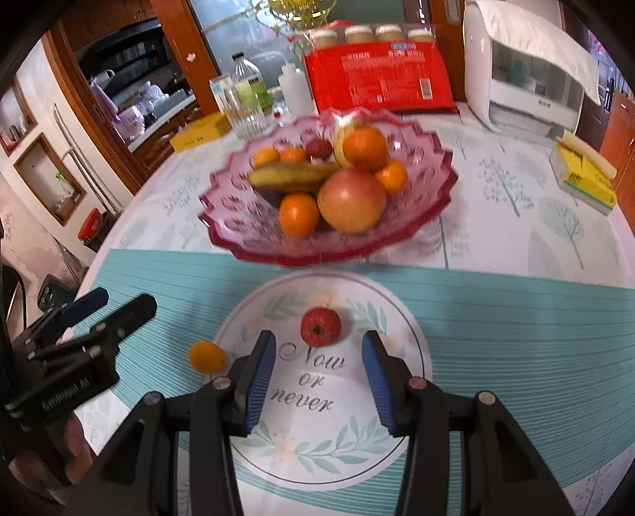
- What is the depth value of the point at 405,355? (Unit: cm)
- Roughly 18 cm.
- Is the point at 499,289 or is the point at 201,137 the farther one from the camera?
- The point at 201,137.
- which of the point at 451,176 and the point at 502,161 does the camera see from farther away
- The point at 502,161.
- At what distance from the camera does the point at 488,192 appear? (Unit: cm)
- Roughly 25 cm.
